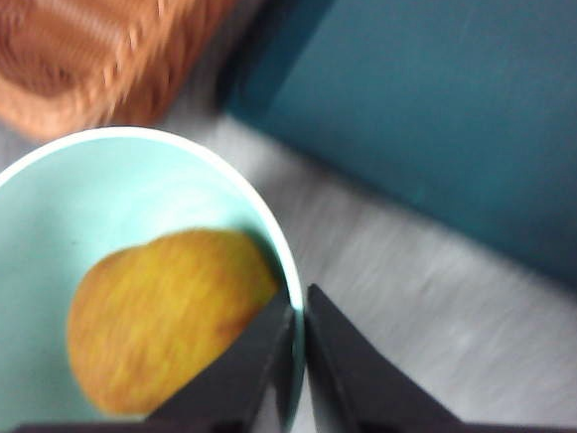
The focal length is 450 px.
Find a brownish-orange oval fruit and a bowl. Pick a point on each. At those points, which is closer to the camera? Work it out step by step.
Brownish-orange oval fruit: at (158, 309), depth ≈ 12.9 cm
Bowl: at (98, 192), depth ≈ 15.9 cm
Comparison: 12.9 < 15.9
Closer to the camera: brownish-orange oval fruit
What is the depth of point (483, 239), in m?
0.19
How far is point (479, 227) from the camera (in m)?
0.19
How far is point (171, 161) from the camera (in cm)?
14.4
